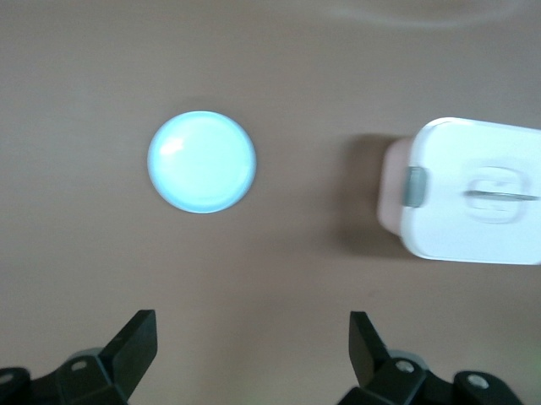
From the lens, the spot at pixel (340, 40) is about 632 mm away.
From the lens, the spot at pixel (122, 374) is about 118 mm away.
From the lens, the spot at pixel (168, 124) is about 587 mm away.
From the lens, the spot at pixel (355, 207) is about 679 mm away.
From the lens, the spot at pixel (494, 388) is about 92 mm away.
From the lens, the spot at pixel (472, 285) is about 752 mm away.
